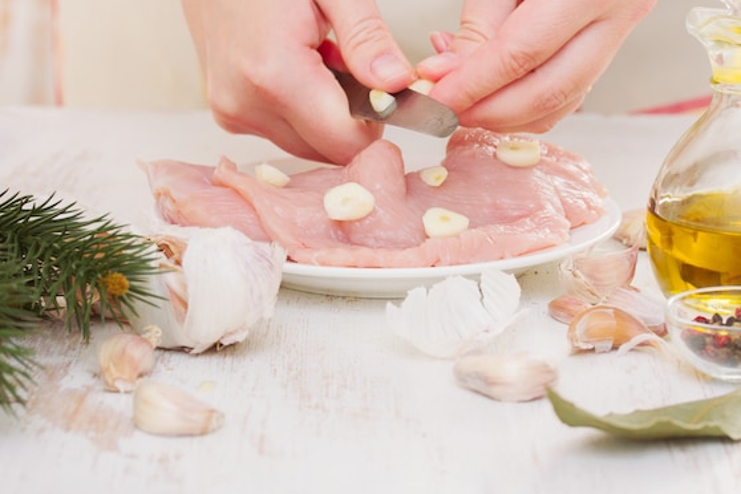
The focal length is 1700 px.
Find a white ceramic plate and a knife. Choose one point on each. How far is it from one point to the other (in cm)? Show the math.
White ceramic plate: pixel (436, 274), depth ≈ 69.2 cm
Knife: pixel (400, 110), depth ≈ 76.1 cm
Gap across the image ≈ 7.2 cm
Depth gap = 76.1 - 69.2 = 6.9 cm
Distance = sqrt(gap across the image^2 + depth gap^2) = sqrt(7.2^2 + 6.9^2) = 10.0 cm
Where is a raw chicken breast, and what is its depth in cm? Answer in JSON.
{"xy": [399, 205], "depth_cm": 74.3}
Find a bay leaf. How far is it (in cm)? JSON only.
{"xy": [687, 416], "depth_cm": 58.8}
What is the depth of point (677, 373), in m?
0.640
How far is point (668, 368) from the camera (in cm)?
64.4
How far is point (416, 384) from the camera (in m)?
0.632
